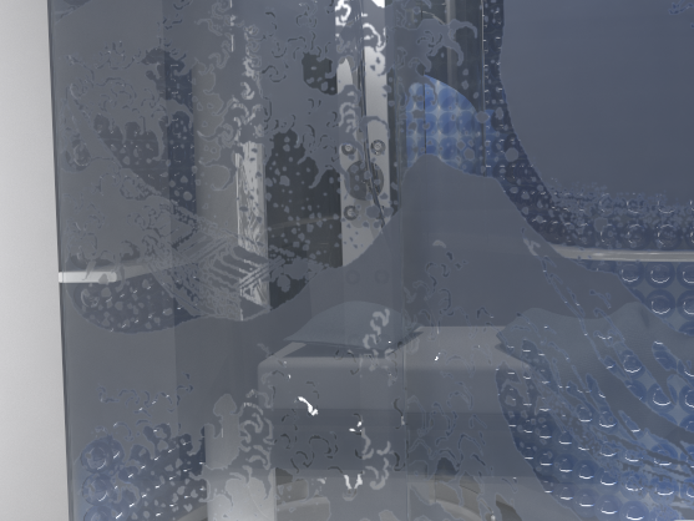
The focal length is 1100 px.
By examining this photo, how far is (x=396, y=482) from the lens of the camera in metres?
3.17

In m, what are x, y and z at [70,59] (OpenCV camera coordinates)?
(-0.81, -0.59, 3.26)

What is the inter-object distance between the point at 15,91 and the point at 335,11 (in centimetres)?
101

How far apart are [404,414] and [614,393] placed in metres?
0.59

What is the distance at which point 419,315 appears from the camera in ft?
10.1

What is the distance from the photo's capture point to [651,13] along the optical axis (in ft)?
9.44

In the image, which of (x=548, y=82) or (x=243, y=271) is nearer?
(x=548, y=82)

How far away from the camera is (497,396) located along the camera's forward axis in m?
3.06

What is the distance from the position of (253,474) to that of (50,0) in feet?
4.99

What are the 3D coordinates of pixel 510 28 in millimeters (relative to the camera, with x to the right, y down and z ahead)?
(444, -632, 2962)

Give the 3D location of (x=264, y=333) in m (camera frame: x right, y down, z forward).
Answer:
(-0.24, 0.21, 3.21)

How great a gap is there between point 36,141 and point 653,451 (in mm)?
1991

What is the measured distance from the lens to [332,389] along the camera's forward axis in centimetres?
319

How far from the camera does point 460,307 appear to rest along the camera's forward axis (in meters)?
3.06

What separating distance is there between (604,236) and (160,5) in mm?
1425

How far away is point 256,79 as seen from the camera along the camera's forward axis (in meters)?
3.15

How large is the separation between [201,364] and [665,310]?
4.37 ft

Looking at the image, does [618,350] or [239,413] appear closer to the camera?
[618,350]

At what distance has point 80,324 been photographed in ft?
10.9

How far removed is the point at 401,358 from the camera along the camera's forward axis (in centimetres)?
314

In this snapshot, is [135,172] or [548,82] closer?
[548,82]
